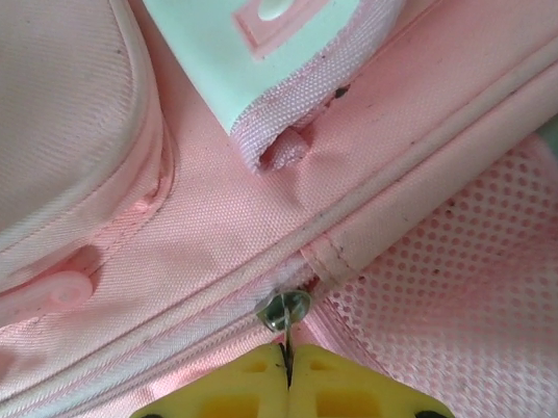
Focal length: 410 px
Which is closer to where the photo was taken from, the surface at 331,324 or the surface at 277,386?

The surface at 277,386 is closest.

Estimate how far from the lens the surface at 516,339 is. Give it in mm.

That's 100 mm.

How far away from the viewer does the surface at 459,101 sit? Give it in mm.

97 mm.

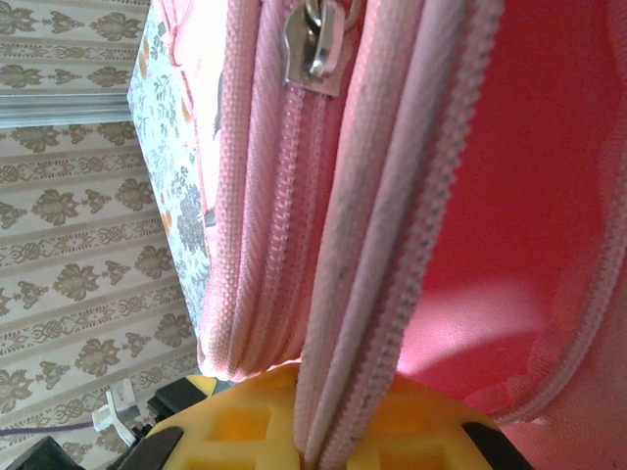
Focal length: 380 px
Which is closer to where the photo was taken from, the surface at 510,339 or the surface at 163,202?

The surface at 510,339 is closest.

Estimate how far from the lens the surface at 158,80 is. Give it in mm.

That's 544 mm.

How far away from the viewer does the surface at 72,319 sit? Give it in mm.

671 mm.

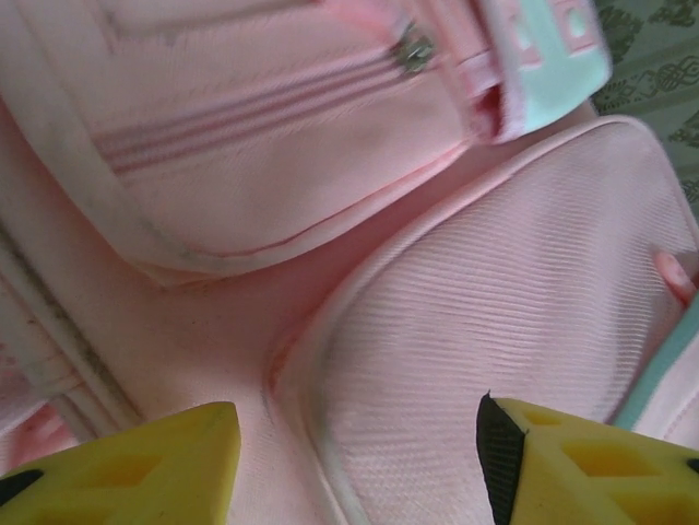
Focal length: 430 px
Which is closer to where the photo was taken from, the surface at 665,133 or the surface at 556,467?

The surface at 556,467 is closest.

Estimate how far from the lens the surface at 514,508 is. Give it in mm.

That's 76 mm.

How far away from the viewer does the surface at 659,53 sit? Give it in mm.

493 mm.

